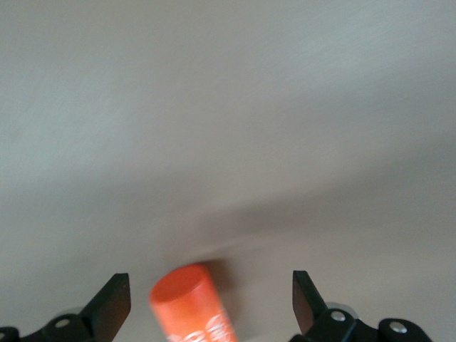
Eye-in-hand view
tip-to-orange cylinder @ <186, 304> offset: left: 2.2 cm, then down: 3.6 cm, then forward: 3.3 cm
